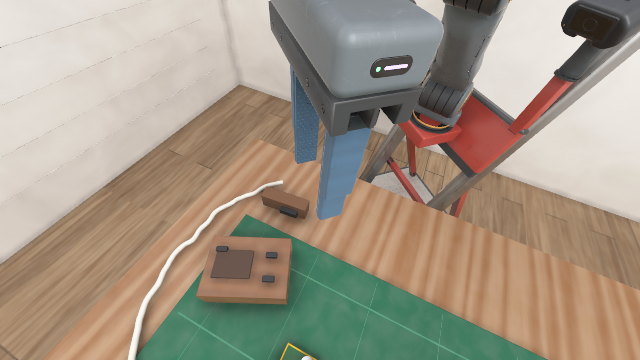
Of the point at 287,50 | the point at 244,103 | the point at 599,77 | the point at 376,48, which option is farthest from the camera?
the point at 244,103

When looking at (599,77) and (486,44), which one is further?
(599,77)

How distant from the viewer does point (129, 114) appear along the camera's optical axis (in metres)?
1.532

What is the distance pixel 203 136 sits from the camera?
6.226 ft

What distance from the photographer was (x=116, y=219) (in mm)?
1422

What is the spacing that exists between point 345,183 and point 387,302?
0.474 m

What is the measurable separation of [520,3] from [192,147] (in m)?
2.161

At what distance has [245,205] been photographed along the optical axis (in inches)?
26.88

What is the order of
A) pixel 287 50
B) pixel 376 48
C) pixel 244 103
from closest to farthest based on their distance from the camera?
pixel 376 48
pixel 287 50
pixel 244 103

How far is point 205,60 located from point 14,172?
51.95 inches

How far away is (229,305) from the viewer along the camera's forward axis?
1.702 feet

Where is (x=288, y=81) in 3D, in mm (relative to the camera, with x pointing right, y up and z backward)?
(-279, 873, -2102)

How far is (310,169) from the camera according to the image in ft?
2.564

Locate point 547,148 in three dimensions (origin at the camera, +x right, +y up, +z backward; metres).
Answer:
(1.517, 0.210, -1.582)

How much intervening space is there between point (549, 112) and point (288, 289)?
2.654ft

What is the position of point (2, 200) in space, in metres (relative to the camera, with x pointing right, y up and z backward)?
(-1.537, -0.099, -1.148)

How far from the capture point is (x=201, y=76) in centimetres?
193.0

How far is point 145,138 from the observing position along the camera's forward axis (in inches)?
66.65

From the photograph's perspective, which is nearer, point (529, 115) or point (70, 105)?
point (529, 115)

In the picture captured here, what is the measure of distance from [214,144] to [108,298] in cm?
148.2

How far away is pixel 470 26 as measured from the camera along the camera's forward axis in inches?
16.58

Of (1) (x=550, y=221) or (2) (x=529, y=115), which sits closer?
(2) (x=529, y=115)

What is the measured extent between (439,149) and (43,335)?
2561mm
